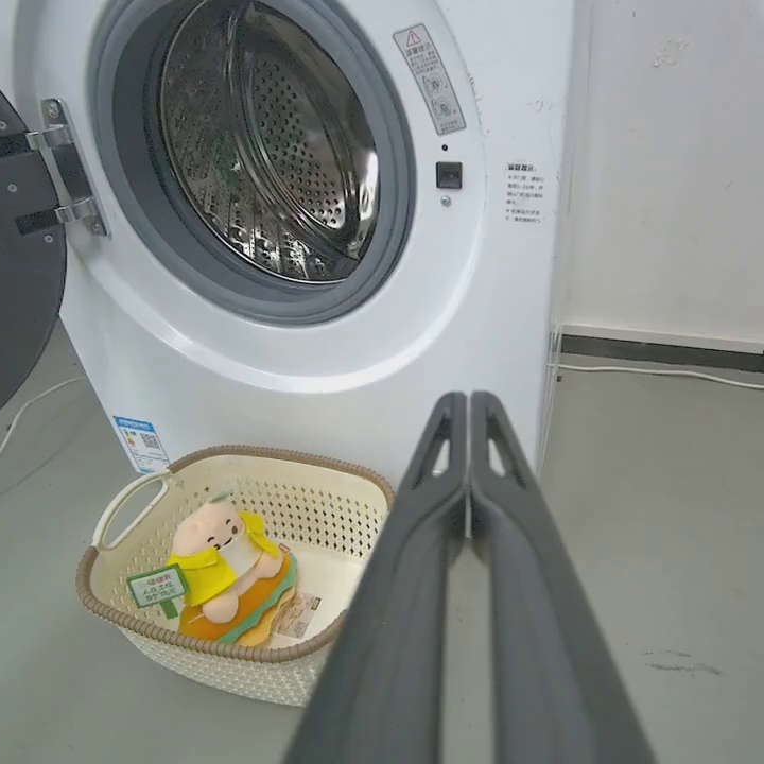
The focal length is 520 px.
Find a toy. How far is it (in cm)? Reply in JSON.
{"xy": [239, 569], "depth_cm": 55.1}
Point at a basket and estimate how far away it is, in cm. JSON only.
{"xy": [318, 497], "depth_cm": 65.0}
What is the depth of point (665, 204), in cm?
88.4
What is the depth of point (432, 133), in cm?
42.6
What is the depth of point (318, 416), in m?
0.614
